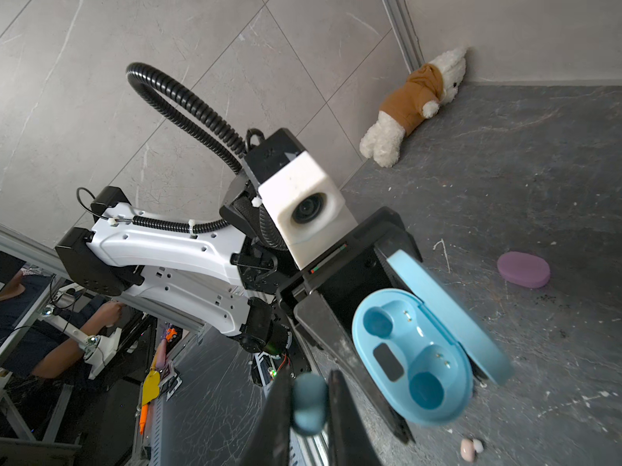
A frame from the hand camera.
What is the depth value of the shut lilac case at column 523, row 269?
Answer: 0.367 m
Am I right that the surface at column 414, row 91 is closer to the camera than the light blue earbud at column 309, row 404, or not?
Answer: no
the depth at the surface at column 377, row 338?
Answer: 0.126 m
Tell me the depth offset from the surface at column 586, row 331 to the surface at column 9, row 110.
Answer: 0.185 m
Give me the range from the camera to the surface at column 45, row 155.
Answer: 0.546 m
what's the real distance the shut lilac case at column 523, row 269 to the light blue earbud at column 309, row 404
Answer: 0.415 m
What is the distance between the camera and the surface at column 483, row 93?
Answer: 0.621 m
